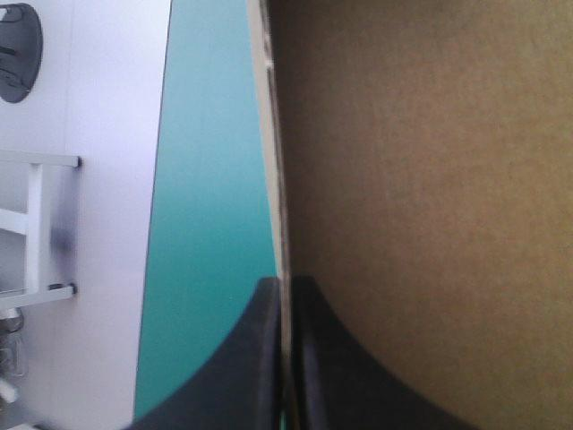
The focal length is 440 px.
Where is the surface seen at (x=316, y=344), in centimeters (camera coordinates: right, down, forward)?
(0.6, 2.8, 8.3)

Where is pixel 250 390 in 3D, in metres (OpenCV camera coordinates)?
(-0.005, 0.030, 0.069)

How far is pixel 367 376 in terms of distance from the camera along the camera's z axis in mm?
72

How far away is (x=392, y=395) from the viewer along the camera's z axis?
2.60 inches

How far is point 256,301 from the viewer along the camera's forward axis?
0.332 feet

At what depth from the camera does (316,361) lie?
0.253 feet

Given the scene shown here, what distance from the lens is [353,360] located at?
7.7 centimetres

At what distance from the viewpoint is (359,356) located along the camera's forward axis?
7.9 centimetres

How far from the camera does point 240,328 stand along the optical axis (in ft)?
0.295

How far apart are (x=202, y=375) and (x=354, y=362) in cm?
2.6

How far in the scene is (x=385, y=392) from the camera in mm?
67

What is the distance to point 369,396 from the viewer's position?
0.216ft

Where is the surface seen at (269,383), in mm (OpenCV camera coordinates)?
(-2, 31, 72)
